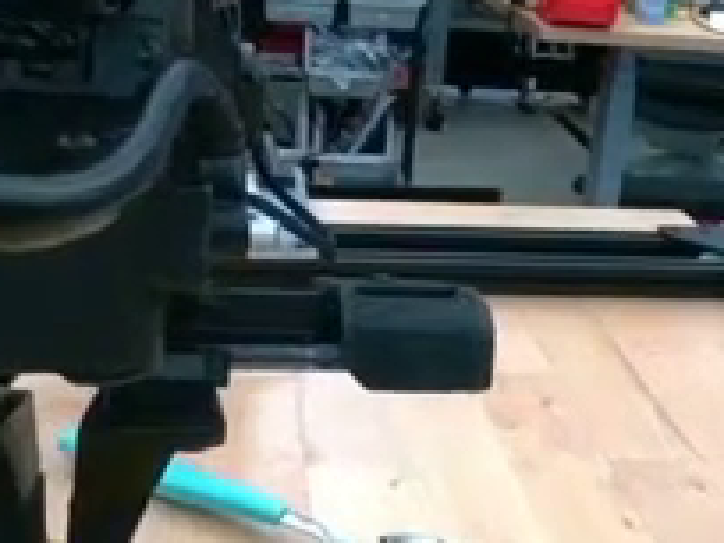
- Can you estimate how far the spot at x=551, y=285 is from the spot at x=661, y=505 (millimetres)?
- I get 244 millimetres.
- dist the spot at x=168, y=193 to the spot at x=466, y=243 (millimetres)?
- roughly 566 millimetres
- What's the 3D distance the spot at x=718, y=196 to the spot at x=317, y=79 (millimetres)?
- Approximately 1445 millimetres.
- Looking at this photo, what's the depth of the spot at x=168, y=193 (millimetres)?
- That's 186 millimetres.
- how about the spot at x=661, y=505, is it farther than 290 millimetres from the camera
(Y/N)
- Y
